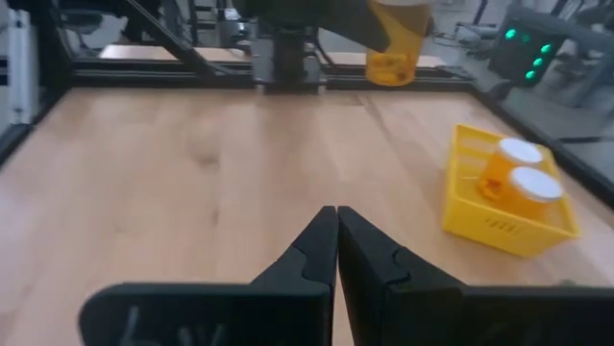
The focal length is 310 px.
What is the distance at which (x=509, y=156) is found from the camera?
335 mm

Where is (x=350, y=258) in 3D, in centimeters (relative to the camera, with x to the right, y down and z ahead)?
(1.1, 2.2, 8.1)

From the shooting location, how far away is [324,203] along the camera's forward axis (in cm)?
34.4

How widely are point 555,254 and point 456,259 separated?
0.12 meters

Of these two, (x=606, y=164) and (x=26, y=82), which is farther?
(x=606, y=164)

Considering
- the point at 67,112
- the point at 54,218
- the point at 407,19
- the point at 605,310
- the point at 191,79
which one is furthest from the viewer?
the point at 191,79

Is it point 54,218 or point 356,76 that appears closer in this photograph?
point 54,218

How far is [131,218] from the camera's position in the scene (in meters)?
0.30

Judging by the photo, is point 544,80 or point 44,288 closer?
point 44,288

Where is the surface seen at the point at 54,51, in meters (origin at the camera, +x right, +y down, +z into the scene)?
(-0.364, -0.175, 0.435)

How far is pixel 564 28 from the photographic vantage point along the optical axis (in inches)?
110.48

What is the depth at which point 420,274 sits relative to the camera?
0.06 m

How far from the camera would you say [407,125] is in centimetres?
49.8

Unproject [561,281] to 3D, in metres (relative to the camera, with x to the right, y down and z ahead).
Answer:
(0.248, 0.105, 0.297)

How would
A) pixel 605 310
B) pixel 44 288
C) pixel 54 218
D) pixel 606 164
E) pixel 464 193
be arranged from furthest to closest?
pixel 606 164, pixel 464 193, pixel 54 218, pixel 44 288, pixel 605 310

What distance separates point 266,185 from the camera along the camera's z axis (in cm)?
35.7

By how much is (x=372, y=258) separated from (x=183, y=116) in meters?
0.44

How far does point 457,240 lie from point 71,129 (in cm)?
49.1

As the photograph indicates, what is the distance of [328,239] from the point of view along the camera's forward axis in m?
0.08

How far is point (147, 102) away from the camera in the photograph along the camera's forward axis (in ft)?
1.53

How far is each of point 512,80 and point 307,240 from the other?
12.769ft

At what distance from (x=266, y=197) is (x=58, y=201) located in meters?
0.21

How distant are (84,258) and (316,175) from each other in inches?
9.70
